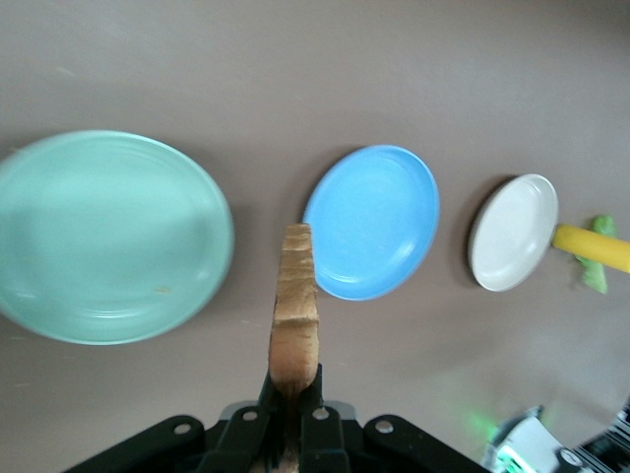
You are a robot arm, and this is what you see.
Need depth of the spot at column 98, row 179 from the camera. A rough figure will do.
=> About 33 centimetres
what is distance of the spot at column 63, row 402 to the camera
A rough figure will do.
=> About 39 centimetres
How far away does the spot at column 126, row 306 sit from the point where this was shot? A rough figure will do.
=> About 38 centimetres
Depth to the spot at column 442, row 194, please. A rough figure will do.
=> About 55 centimetres
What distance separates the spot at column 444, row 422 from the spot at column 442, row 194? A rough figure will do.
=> About 50 centimetres
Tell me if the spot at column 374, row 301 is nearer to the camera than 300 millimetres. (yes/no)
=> No
